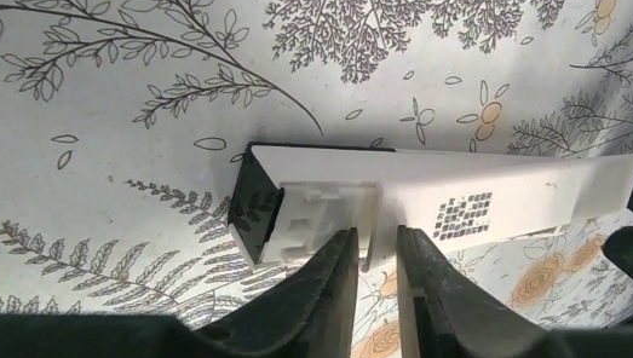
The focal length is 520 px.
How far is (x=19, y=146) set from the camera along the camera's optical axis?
0.122 metres

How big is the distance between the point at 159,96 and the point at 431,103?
8.7 cm

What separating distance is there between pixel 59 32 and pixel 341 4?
0.065 metres

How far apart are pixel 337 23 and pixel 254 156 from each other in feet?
0.137

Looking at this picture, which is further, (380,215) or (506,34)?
(506,34)

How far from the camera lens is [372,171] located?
5.87 inches

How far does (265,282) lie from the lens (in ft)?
0.597

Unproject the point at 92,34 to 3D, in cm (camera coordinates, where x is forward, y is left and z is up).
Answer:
(11.5, 4.7, 3.0)

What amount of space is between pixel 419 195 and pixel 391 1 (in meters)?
0.055

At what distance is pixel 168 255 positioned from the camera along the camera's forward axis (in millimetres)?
157

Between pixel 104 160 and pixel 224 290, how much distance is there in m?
0.064

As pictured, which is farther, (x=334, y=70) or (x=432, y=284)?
(x=334, y=70)

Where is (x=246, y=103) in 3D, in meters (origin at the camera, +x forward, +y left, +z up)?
(0.140, 0.018, 0.020)

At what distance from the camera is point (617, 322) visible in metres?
0.412

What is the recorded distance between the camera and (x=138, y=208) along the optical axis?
0.471 ft

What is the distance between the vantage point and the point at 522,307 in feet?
0.981

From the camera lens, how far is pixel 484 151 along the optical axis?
0.199 meters

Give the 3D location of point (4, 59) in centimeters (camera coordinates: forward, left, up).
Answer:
(11.1, 6.2, 2.4)

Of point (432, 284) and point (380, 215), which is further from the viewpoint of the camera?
point (380, 215)

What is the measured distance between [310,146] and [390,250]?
39 mm

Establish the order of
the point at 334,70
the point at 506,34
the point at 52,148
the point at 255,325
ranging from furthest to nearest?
the point at 506,34, the point at 334,70, the point at 52,148, the point at 255,325

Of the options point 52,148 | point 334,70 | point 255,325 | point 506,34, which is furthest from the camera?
point 506,34

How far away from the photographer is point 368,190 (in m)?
0.144
